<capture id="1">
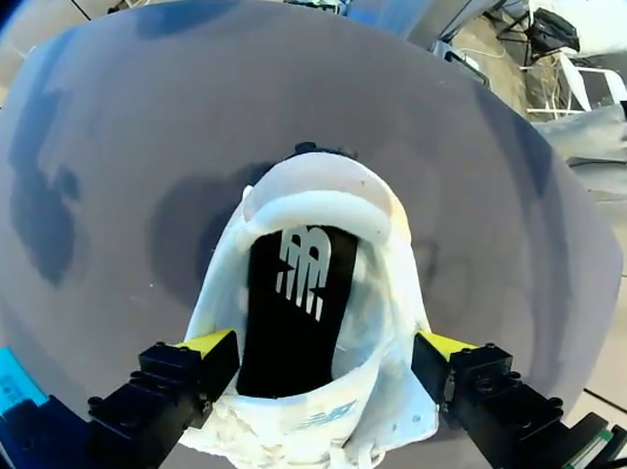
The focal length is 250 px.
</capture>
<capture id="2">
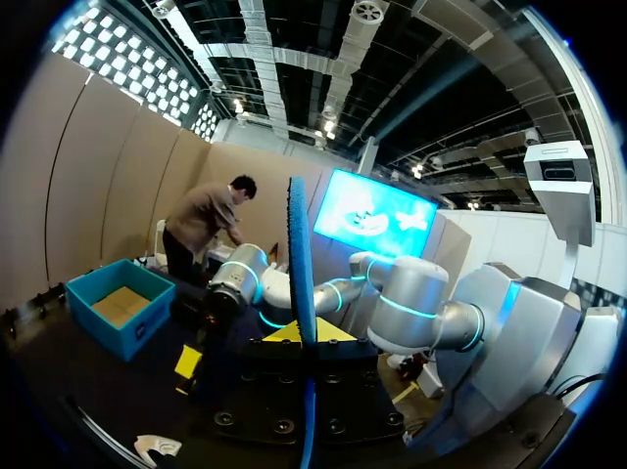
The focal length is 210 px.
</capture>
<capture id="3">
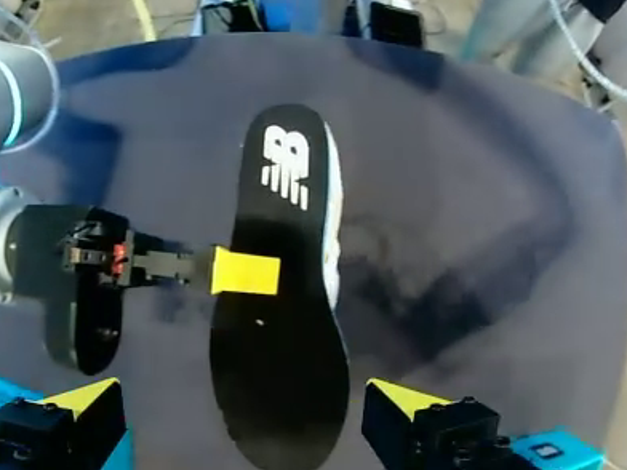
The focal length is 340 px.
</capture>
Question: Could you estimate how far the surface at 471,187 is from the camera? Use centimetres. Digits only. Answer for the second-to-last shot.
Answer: 506.4

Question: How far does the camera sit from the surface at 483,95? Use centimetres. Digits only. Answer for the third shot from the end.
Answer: 19.1

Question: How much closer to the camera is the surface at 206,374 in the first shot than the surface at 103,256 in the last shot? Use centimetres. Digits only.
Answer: 8.8

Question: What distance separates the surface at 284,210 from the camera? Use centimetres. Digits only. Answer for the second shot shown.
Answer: 231.4

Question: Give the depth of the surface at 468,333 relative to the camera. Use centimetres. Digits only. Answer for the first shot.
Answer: 19.3

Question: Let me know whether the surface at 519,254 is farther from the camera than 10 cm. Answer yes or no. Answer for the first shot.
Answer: Yes.

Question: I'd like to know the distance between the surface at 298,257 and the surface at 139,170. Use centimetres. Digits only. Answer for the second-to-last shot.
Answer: 250.9

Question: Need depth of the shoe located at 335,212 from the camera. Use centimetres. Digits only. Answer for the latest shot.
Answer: 21.5

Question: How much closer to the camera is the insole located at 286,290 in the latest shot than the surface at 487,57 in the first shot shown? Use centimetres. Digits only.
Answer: 80.4

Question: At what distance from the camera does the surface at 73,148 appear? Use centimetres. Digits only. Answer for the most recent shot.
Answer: 44.8

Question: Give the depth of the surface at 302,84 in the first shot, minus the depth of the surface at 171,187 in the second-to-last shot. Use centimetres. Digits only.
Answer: -205.9

